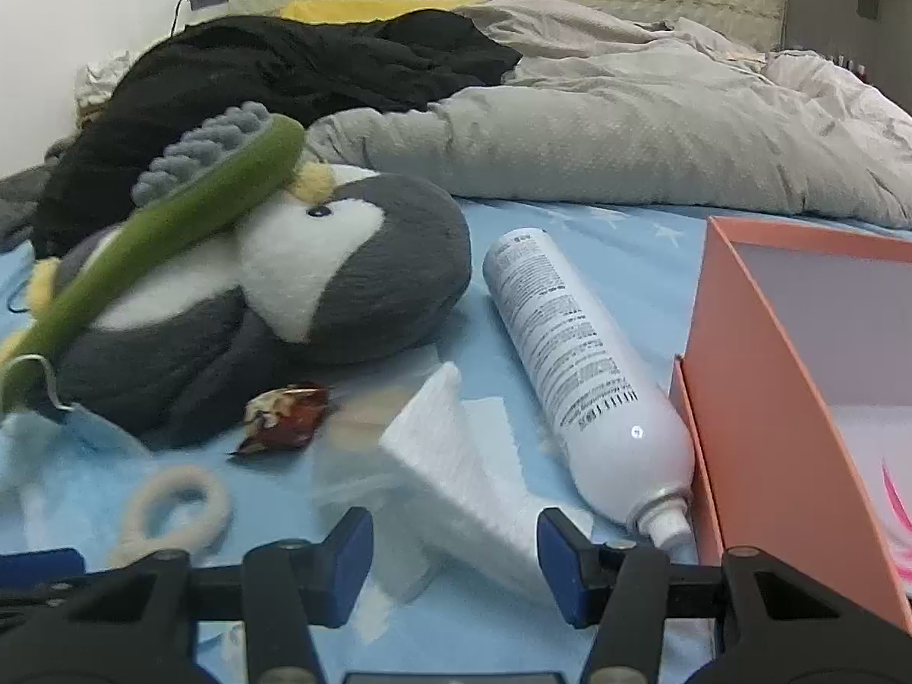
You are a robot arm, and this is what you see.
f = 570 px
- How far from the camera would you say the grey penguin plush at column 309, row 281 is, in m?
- approximately 0.294 metres
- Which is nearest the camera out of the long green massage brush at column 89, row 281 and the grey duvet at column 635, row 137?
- the long green massage brush
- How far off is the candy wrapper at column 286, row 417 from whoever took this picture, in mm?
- approximately 293 millimetres
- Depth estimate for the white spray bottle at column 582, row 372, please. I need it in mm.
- approximately 270 millimetres
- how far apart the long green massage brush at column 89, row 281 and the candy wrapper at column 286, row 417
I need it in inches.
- approximately 5.6 inches
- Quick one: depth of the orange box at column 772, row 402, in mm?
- approximately 173 millimetres
